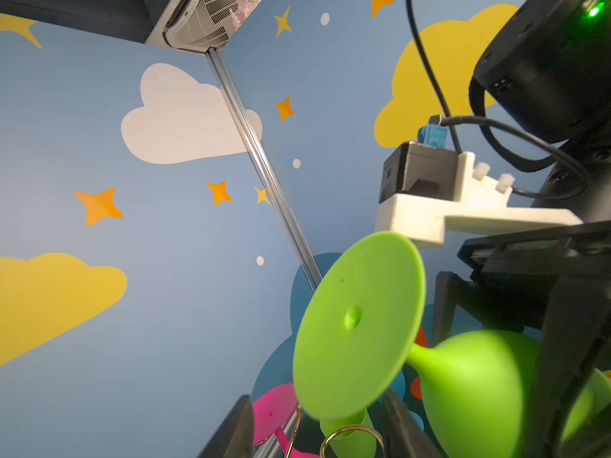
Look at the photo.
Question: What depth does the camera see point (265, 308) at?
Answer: 68.3 cm

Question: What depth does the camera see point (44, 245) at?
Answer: 40.1 cm

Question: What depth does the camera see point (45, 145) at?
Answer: 44.0 cm

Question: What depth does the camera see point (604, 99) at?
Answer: 13.4 cm

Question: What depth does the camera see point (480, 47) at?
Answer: 50.5 cm

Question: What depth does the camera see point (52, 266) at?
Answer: 39.9 cm

